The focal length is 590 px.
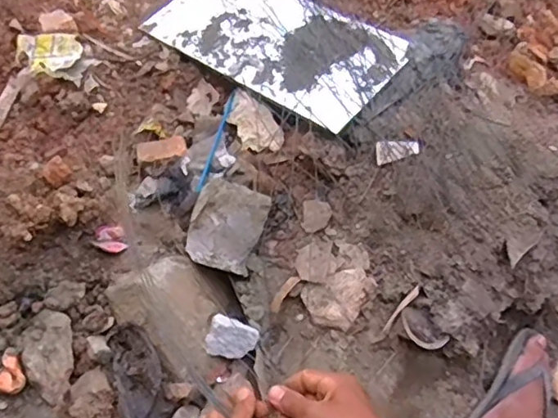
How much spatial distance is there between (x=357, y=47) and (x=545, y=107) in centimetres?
34.8

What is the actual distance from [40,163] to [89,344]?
1.046 ft

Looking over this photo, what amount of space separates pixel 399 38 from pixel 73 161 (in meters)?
0.625

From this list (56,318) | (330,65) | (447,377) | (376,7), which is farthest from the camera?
(376,7)

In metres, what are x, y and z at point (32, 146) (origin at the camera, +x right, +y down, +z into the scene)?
(-0.428, -0.108, 1.005)

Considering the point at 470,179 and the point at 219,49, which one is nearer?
the point at 470,179

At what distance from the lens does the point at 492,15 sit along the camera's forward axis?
117.3 centimetres

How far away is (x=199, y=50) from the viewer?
3.743ft

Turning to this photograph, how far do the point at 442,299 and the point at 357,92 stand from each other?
369mm

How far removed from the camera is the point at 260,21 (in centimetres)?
117.1

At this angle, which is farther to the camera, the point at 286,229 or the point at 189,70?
the point at 189,70

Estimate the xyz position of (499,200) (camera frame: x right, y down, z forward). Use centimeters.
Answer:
(33.4, -1.4, 91.2)

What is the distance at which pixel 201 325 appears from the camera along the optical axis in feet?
3.015

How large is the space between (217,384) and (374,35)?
679 millimetres

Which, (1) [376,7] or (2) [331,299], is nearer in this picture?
(2) [331,299]

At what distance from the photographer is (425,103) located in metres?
1.001

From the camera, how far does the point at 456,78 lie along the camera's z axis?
1045 mm

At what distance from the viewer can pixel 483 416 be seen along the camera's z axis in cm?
94.6

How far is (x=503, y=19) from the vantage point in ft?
3.782

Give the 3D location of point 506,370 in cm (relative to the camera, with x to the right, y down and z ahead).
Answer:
(37.0, 26.4, 97.8)

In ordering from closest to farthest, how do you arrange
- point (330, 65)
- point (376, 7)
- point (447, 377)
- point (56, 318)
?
point (56, 318) → point (447, 377) → point (330, 65) → point (376, 7)

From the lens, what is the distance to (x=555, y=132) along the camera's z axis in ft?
3.087

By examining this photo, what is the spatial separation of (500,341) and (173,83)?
0.761m
